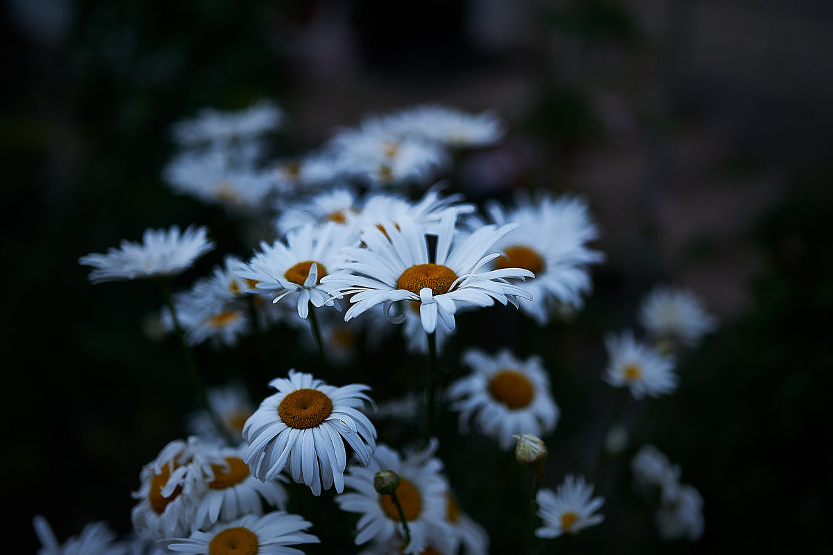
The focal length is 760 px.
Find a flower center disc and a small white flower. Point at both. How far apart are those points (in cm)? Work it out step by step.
Flower center disc: at (426, 278), depth ≈ 25.2 cm
Small white flower: at (150, 254), depth ≈ 29.5 cm
Difference in the image plane ≈ 10.7 cm
Depth difference = 29.5 − 25.2 = 4.3 cm
Total distance = √(difference in the image plane² + depth difference²) = √(10.7² + 4.3²) = 11.5 cm
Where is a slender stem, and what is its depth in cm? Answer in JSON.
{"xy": [191, 362], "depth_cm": 28.7}
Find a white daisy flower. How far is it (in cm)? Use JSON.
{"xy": [425, 276], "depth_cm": 25.4}
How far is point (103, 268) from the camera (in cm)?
28.0
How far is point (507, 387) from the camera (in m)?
0.307
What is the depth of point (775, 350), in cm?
39.6
